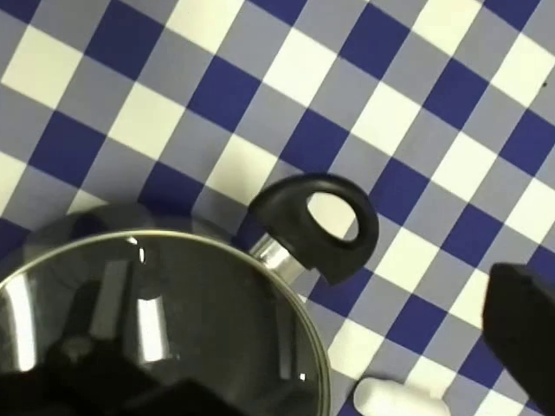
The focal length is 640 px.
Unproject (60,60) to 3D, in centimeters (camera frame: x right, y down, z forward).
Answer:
(-14.8, -10.1, 41.9)

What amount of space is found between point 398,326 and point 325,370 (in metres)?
0.161

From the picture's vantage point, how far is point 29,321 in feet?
1.304

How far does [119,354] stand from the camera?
0.370ft

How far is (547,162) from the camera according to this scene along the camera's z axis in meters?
0.557

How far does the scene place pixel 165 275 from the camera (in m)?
0.443

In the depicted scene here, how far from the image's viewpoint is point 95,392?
0.101m

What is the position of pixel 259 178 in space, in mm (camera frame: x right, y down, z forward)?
(-15, -22, 483)

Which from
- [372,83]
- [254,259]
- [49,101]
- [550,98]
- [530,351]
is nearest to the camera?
[530,351]

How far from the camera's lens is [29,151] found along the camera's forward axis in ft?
1.402

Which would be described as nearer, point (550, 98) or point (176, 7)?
point (176, 7)

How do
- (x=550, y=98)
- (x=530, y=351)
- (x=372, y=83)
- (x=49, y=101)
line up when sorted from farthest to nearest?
(x=550, y=98) > (x=372, y=83) > (x=49, y=101) > (x=530, y=351)

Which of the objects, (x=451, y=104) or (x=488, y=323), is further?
(x=451, y=104)

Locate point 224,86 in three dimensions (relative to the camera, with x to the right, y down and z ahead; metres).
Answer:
(-0.039, -0.088, 0.457)

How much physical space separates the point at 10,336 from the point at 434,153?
0.346 m

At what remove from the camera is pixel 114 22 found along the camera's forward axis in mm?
424

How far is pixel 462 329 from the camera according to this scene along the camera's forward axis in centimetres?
57.4

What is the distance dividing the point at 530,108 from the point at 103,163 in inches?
13.37

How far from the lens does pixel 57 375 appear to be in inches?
4.17

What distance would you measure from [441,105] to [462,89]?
0.068 ft

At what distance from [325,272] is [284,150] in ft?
0.389

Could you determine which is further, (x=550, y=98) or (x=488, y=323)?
(x=550, y=98)

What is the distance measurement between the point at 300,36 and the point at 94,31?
14.6 centimetres
